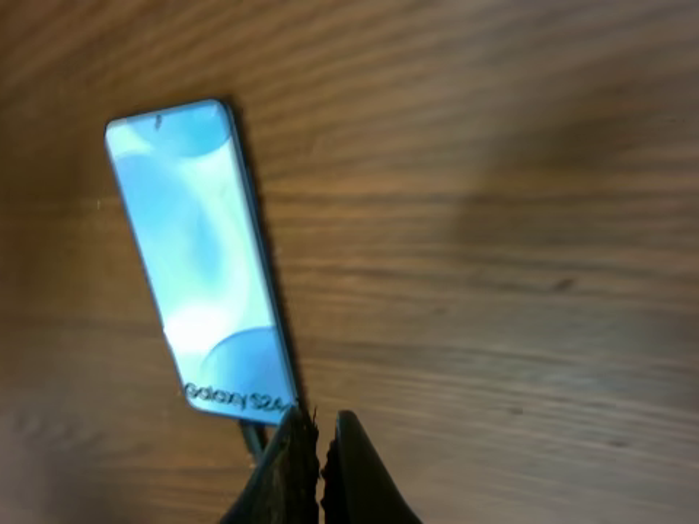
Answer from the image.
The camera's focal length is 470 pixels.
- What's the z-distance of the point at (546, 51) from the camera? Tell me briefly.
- About 14.4cm from the camera.
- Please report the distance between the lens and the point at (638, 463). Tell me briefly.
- 18.0cm, roughly.
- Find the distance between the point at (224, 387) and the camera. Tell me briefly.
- About 24.3cm.
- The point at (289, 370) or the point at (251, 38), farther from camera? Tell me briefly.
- That's the point at (289, 370).
